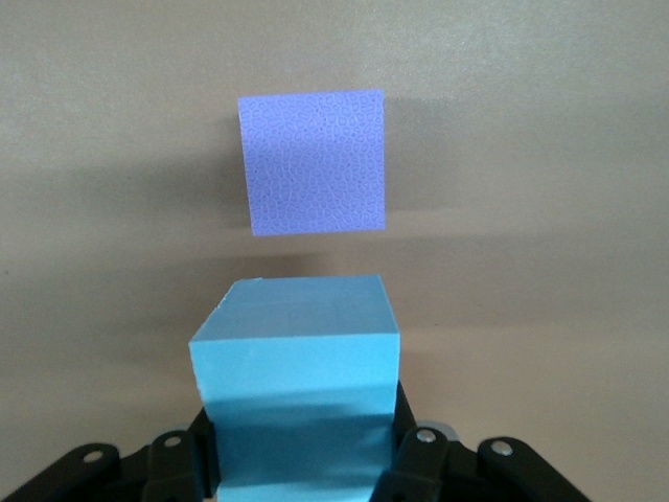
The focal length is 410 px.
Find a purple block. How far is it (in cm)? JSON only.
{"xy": [313, 162], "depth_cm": 17.1}
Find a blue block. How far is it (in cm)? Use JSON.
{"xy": [297, 350], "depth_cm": 12.0}
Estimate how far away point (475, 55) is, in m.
0.212
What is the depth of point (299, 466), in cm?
13.3
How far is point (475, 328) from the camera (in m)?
0.265
